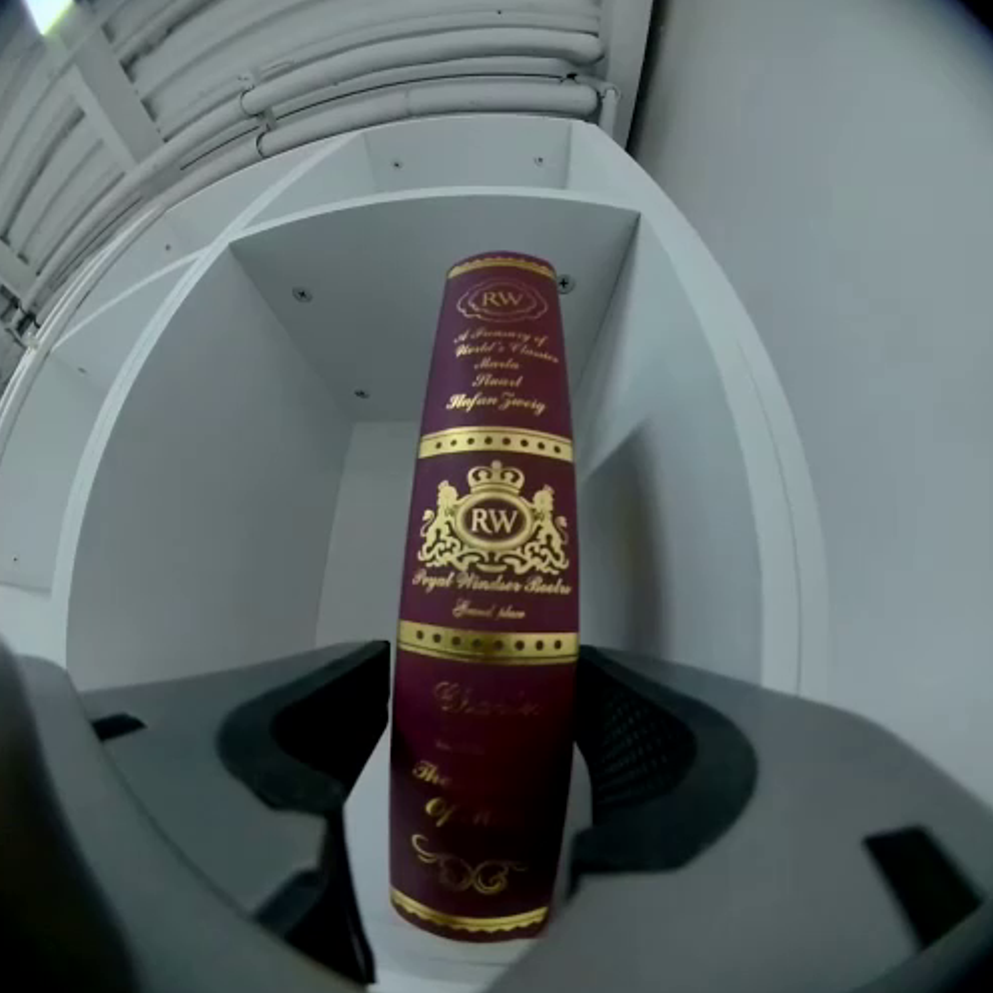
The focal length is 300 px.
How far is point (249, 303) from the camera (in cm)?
16.0
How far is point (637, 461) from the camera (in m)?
0.143
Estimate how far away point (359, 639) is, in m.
0.280
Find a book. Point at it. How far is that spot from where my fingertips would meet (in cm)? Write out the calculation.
Where the fingertips would meet: at (467, 645), depth ≈ 10.7 cm
Book: at (495, 593), depth ≈ 7.1 cm
Forward = object depth − fingertip depth = 7.1 − 10.7 = -3.6 cm
Right of the fingertips ≈ 0.9 cm
Down from the fingertips ≈ -3.1 cm
Distance = √(forward² + right² + down²) = √((-3.6)² + 0.9² + (-3.1)²) = 4.8 cm
